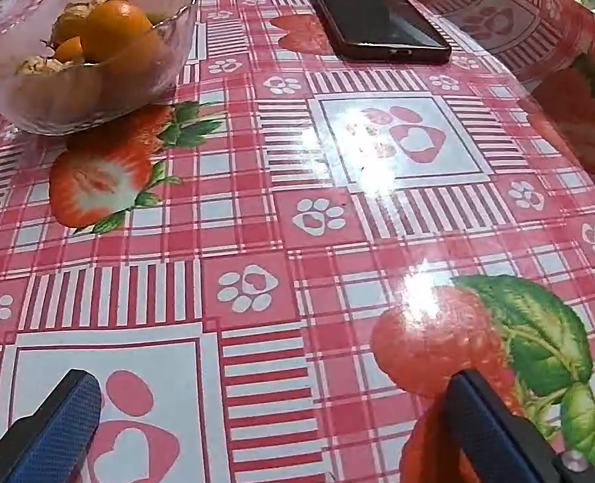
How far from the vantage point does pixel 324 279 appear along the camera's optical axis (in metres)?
0.134

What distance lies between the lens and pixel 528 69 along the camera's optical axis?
8.87 inches

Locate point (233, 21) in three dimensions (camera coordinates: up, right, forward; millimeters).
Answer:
(161, -44, 266)

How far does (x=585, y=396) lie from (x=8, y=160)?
273 millimetres

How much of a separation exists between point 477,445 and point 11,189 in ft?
0.678

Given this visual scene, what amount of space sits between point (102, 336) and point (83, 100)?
0.105 meters

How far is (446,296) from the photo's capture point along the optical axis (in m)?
0.132

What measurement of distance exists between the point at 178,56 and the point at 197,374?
0.149 meters

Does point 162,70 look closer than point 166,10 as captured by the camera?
Yes

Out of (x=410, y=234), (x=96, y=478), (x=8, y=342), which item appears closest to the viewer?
(x=96, y=478)

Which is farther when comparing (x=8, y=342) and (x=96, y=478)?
(x=8, y=342)

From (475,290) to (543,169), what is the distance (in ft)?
0.302

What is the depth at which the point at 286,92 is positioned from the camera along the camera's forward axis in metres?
0.203

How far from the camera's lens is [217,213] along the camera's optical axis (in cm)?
15.0

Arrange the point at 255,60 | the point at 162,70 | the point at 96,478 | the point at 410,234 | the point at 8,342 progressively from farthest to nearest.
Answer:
1. the point at 255,60
2. the point at 162,70
3. the point at 410,234
4. the point at 8,342
5. the point at 96,478

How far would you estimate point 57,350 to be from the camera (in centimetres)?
11.2

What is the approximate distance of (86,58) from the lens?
0.504 ft

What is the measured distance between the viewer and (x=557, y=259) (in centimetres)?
14.3

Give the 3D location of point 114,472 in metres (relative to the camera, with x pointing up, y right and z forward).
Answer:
(-0.064, -0.050, 0.091)

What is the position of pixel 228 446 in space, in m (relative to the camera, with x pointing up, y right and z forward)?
(-0.055, -0.018, 0.100)

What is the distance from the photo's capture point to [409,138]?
18.4cm

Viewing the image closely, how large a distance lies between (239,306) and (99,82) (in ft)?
0.373

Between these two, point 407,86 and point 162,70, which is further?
point 407,86
